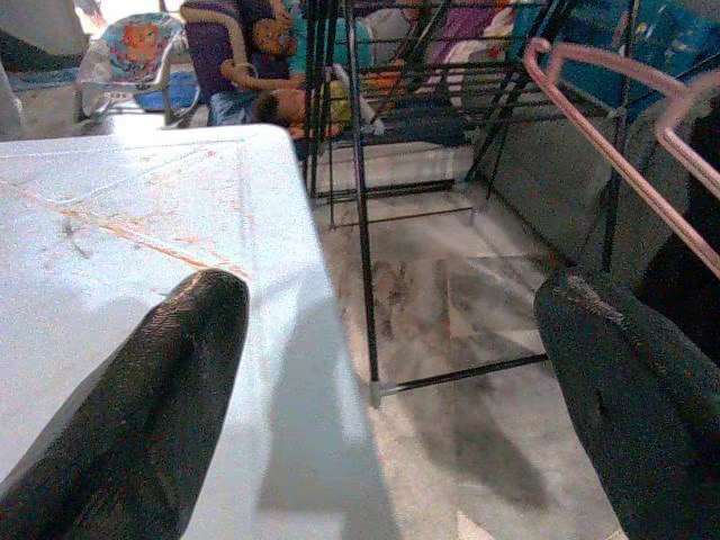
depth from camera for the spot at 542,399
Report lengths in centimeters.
102.4 cm
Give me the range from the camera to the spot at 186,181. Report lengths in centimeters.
28.6 cm
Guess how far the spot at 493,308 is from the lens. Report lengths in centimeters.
124.3 cm
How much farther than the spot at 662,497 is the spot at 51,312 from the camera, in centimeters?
13.0 cm
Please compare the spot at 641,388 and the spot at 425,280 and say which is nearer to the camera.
The spot at 641,388
